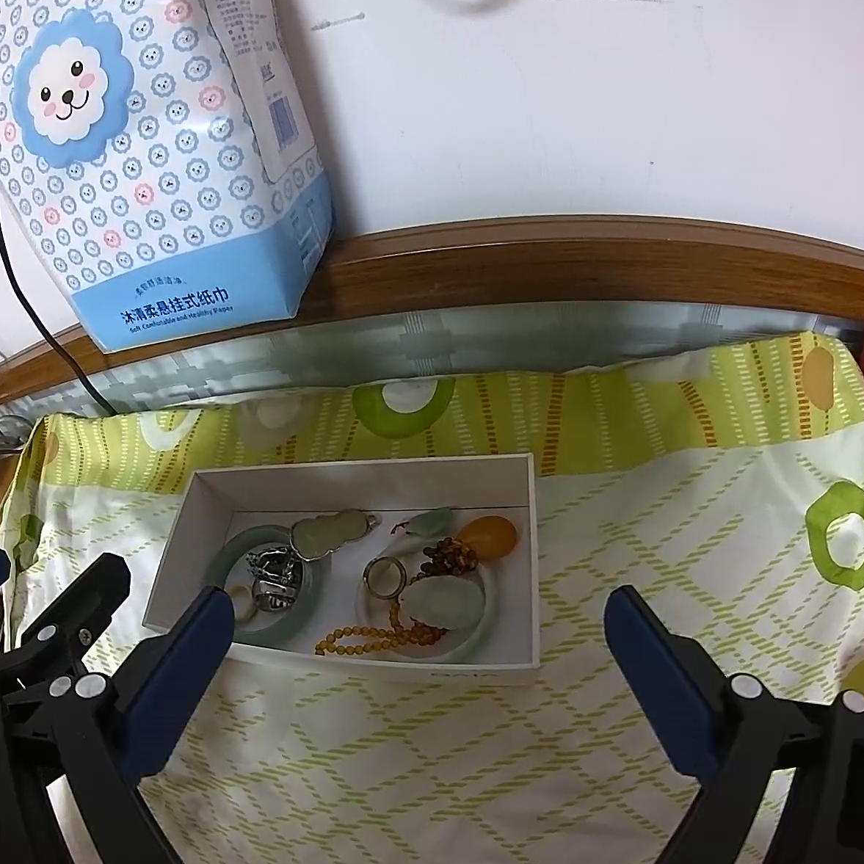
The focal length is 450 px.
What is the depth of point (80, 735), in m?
0.048
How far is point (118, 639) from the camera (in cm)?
23.0
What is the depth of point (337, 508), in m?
0.249
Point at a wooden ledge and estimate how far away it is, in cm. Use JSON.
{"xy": [505, 258], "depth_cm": 20.8}
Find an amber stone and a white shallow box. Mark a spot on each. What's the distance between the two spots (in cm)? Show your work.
Amber stone: pixel (489, 536), depth ≈ 21.0 cm
White shallow box: pixel (224, 503), depth ≈ 25.5 cm
Difference across the image ≈ 15.1 cm
Depth difference = 25.5 - 21.0 = 4.5 cm
Distance = √(difference across the image² + depth difference²) = √(15.1² + 4.5²) = 15.8 cm
